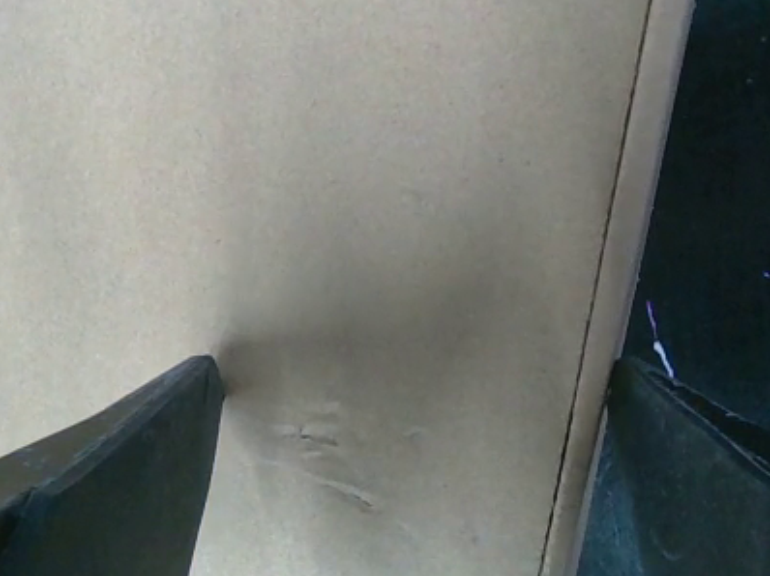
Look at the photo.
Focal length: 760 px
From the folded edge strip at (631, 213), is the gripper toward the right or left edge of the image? left
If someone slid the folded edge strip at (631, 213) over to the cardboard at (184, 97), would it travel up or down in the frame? up
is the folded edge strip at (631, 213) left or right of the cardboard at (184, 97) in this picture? right
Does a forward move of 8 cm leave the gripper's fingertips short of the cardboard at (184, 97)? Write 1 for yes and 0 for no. 0
